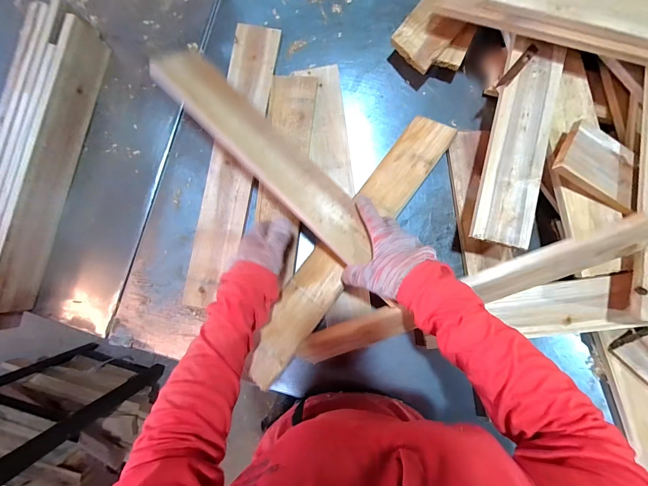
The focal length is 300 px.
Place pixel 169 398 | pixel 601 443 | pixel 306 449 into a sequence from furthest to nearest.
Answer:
pixel 169 398
pixel 601 443
pixel 306 449

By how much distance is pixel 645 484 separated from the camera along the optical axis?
0.231m

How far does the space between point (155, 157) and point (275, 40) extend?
0.297 metres

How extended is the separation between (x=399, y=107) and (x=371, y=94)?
55mm

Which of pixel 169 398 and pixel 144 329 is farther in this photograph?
pixel 144 329

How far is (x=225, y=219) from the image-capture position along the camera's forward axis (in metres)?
0.529

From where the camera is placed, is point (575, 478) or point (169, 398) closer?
point (575, 478)

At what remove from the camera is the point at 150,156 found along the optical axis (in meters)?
0.547

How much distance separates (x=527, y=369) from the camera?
30.2cm

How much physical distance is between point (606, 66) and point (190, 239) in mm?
748

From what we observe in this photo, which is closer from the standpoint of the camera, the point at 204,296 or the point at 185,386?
the point at 185,386

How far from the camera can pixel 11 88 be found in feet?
1.631

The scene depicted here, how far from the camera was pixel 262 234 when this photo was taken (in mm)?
446

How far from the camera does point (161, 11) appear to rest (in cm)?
54.9

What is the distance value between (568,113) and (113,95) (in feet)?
2.492

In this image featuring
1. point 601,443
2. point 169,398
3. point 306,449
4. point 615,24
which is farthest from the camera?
point 615,24

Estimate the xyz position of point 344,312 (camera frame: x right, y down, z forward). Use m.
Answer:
(0.035, 0.120, 0.522)

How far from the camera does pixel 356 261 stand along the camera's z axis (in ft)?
1.343

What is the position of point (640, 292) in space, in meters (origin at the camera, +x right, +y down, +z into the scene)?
(0.417, 0.065, 0.400)

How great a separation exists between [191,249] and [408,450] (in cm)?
45.4

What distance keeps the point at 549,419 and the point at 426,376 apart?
265 mm

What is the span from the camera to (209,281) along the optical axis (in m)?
0.527

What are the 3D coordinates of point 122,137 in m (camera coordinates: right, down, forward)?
(-0.360, -0.188, 0.544)
